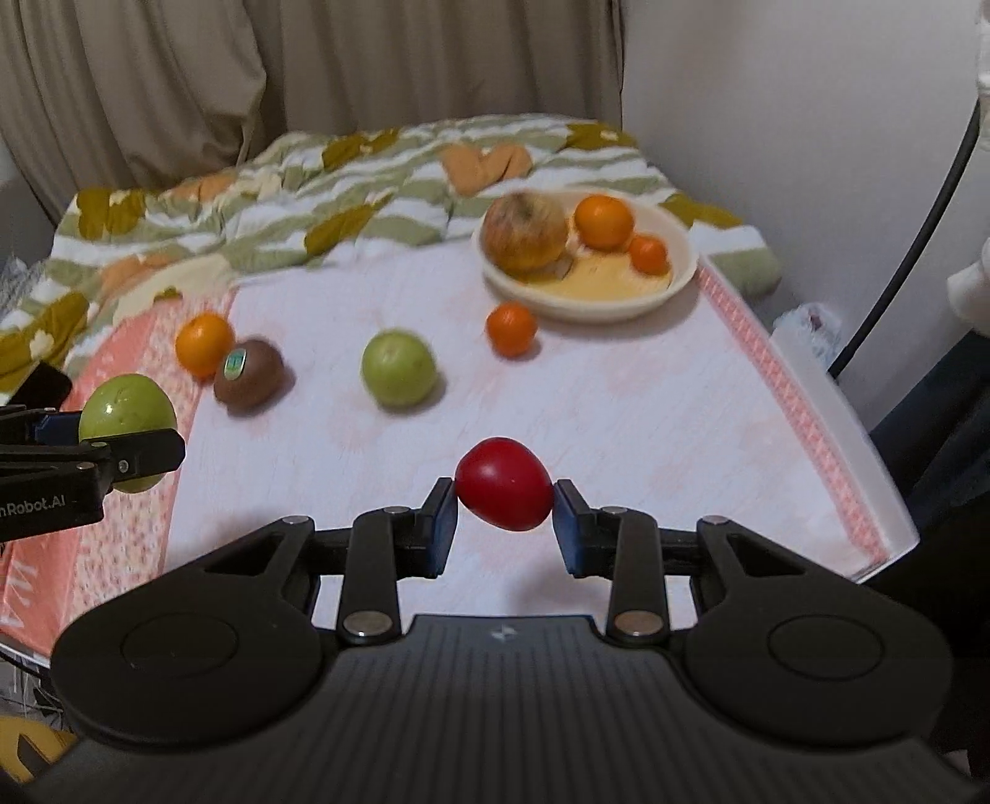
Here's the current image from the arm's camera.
deeper object, the bed cloth vs the bowl: the bowl
the red fruit breadth: 32 mm
the red fruit depth estimate: 134 mm
